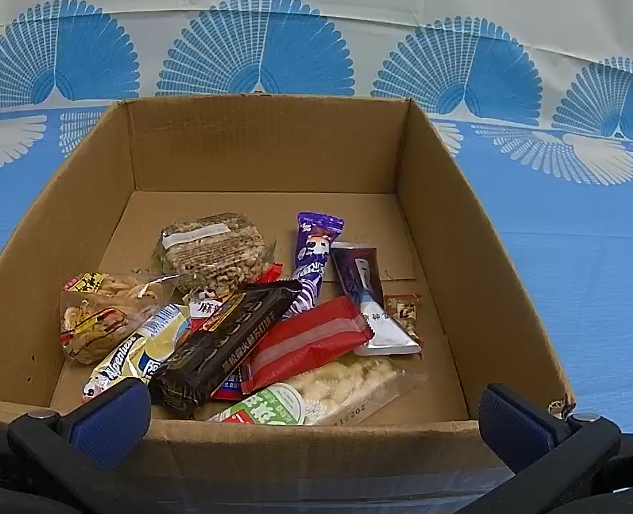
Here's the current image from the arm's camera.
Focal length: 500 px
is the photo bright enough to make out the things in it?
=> yes, it's bright enough
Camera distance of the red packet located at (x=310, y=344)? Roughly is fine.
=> 11 inches
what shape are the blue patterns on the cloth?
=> they're shaped like open fans or scallop shells.
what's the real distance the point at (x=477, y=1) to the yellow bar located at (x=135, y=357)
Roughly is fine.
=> 26 inches
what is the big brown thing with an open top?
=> it's a cardboard box.
